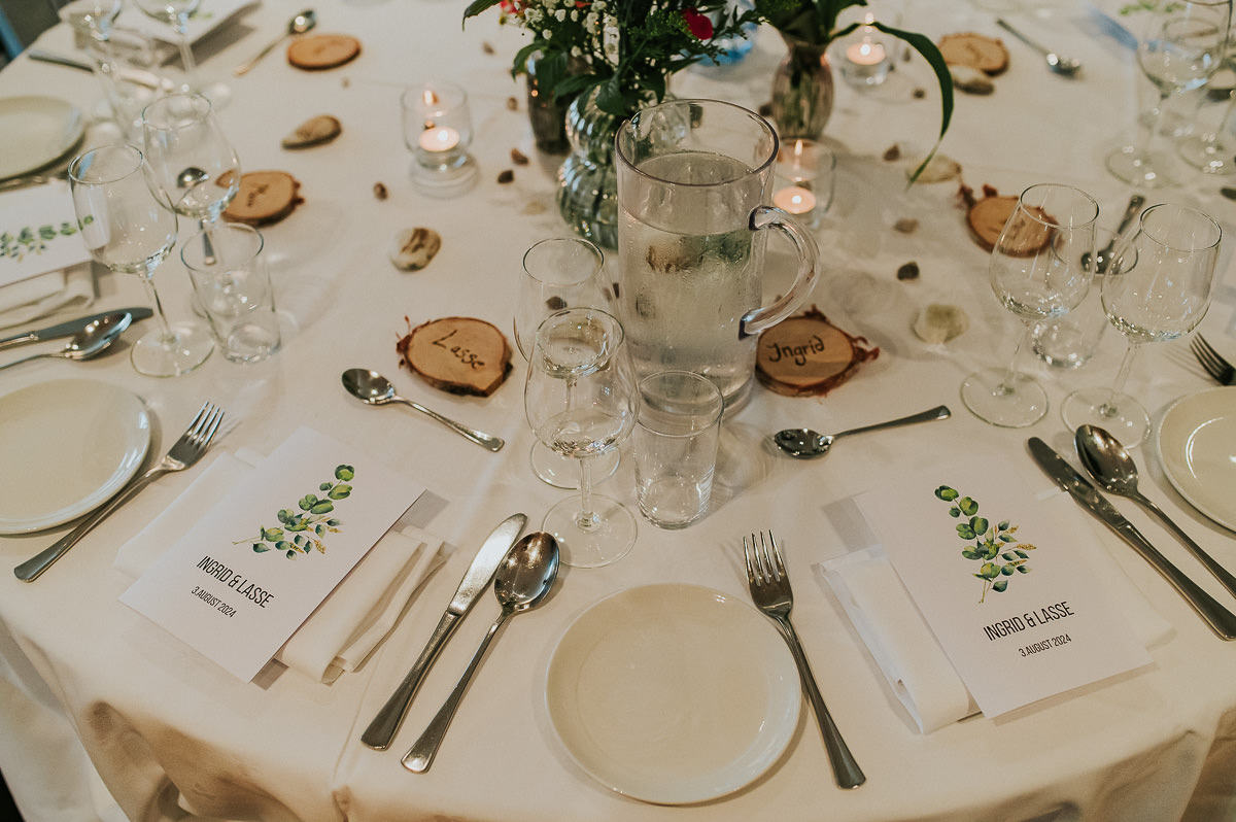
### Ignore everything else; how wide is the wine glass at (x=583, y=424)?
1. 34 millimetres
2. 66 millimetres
2. 66 millimetres

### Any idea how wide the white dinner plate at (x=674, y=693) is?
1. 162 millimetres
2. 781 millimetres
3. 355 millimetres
1. 162 millimetres

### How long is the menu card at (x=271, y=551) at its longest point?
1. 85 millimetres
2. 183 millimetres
2. 183 millimetres

